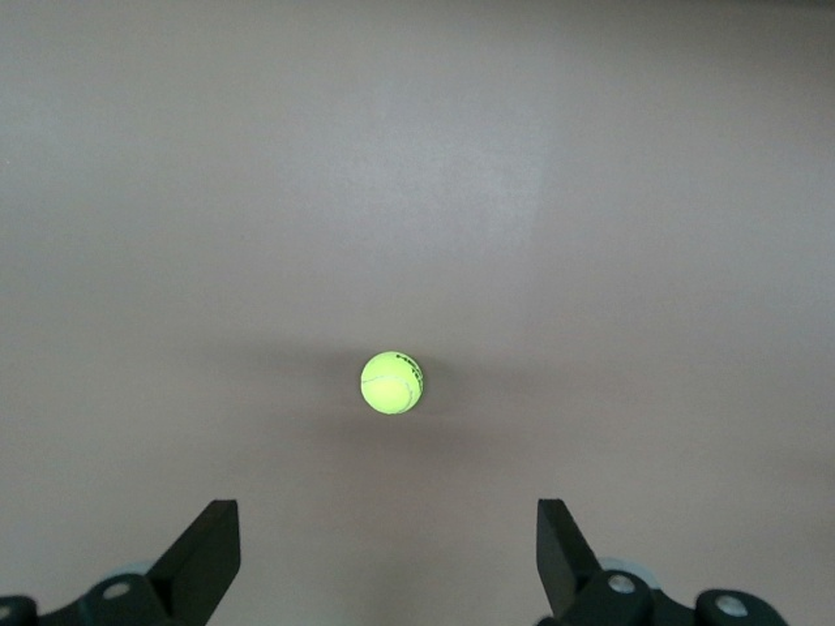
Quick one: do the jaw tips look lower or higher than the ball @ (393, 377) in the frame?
Lower
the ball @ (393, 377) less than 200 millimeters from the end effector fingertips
No
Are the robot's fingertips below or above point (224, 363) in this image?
Below
